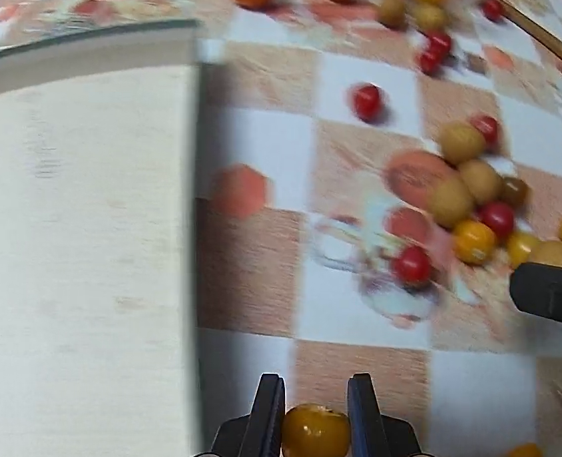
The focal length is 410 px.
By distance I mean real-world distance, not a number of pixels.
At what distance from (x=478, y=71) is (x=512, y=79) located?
0.033 metres

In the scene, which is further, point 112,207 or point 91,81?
point 91,81

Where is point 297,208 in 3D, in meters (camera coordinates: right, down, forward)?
(0.008, -0.010, 0.208)

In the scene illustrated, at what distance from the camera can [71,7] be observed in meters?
0.275

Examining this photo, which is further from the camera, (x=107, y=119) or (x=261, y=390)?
(x=107, y=119)

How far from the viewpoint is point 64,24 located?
0.266 metres

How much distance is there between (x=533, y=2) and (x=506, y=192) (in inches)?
12.62

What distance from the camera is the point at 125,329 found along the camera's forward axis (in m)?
0.171

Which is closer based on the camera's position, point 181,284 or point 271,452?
point 271,452

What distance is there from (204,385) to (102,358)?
0.157 ft

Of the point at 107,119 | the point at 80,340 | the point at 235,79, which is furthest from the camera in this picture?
the point at 235,79

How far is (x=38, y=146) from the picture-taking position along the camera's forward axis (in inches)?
8.22

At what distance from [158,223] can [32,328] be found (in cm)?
8.1

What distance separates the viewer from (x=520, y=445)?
162 mm

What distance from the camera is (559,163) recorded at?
0.802 ft

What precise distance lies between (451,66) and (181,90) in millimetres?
191

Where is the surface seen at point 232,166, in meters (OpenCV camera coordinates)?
(-0.026, -0.033, 0.216)

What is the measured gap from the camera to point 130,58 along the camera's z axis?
23.5 centimetres

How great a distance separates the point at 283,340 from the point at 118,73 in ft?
0.639

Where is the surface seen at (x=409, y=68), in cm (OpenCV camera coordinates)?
(8.7, -11.5, 26.5)

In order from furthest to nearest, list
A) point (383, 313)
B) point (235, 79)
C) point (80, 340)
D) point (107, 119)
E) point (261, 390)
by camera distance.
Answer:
point (235, 79), point (107, 119), point (383, 313), point (80, 340), point (261, 390)

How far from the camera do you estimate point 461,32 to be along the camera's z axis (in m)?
0.296

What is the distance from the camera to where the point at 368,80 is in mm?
254
